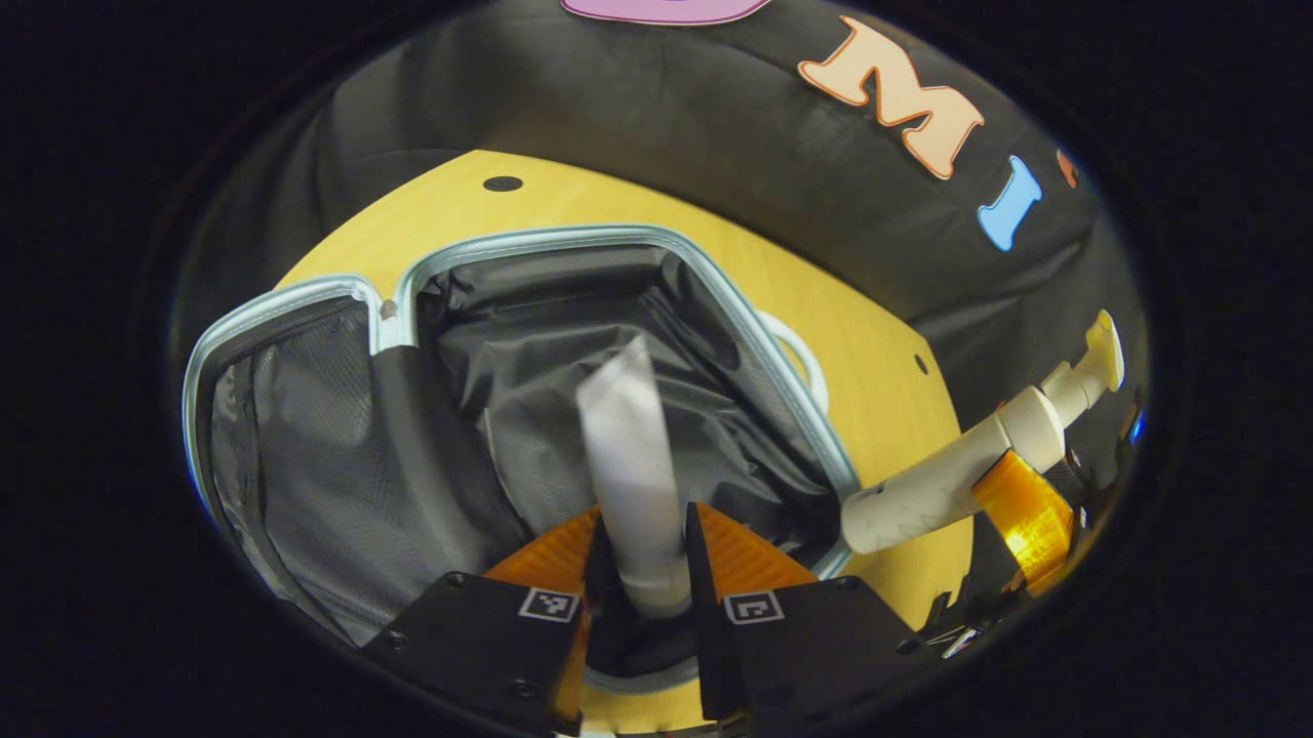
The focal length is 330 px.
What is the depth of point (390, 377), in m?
0.117
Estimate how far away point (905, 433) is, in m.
0.390
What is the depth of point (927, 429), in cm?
42.9
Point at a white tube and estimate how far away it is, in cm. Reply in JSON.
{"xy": [618, 459], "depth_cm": 11.1}
